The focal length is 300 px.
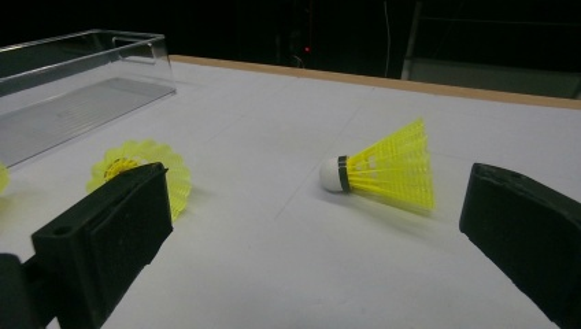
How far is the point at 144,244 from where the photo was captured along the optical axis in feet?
0.242

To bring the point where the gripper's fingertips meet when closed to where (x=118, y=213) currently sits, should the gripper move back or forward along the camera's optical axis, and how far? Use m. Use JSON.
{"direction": "back", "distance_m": 0.049}

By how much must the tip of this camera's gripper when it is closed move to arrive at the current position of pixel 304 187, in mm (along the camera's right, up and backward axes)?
(3, -12, -129)

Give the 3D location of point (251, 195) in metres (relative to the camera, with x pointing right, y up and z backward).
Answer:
(-0.030, -0.024, -0.235)

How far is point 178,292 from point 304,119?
0.227m

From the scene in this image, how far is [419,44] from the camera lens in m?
1.392

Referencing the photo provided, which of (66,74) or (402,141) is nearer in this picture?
(402,141)

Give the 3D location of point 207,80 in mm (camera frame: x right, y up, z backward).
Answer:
(-129, 132, -468)

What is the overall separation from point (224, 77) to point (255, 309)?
1.299 ft

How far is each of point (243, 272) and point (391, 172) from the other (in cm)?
11.5

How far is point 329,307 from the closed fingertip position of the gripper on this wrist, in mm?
84

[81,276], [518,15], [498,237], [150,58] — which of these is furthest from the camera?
[518,15]

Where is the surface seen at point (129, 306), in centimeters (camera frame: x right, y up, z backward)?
(-8.8, -7.8, -16.2)

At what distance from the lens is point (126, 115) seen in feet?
1.202

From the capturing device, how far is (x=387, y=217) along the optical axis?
0.691 ft

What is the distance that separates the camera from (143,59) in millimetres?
369

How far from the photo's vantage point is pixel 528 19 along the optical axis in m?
1.160

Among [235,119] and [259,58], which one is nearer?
[235,119]

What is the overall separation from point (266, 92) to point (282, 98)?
1.24 inches

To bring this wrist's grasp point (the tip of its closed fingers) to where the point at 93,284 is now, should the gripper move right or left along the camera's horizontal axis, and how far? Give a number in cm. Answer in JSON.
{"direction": "left", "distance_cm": 4.6}

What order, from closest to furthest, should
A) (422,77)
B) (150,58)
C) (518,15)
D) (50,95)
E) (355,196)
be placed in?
1. (355,196)
2. (50,95)
3. (150,58)
4. (518,15)
5. (422,77)

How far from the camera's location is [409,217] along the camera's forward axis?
0.689 feet

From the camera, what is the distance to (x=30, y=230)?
0.212 meters

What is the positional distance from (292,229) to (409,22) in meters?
1.465

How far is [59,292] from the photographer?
54mm

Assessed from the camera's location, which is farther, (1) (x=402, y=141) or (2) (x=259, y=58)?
(2) (x=259, y=58)

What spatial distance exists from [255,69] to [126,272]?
1.579ft
